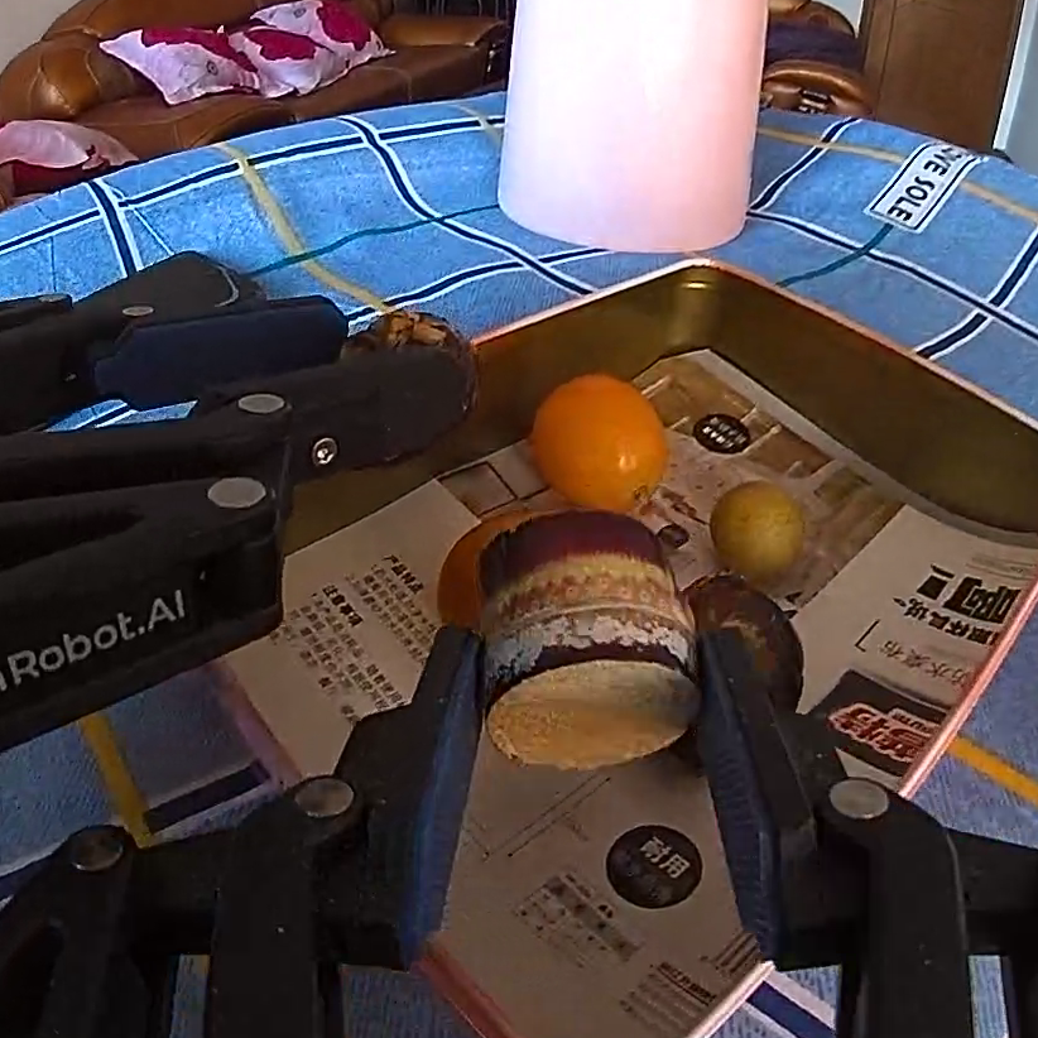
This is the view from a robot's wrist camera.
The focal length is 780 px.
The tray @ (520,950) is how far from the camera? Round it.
Approx. 5 in
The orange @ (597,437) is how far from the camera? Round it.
Approx. 8 in
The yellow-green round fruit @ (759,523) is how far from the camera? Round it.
Approx. 8 in
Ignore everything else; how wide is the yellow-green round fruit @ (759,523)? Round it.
Approx. 1 in
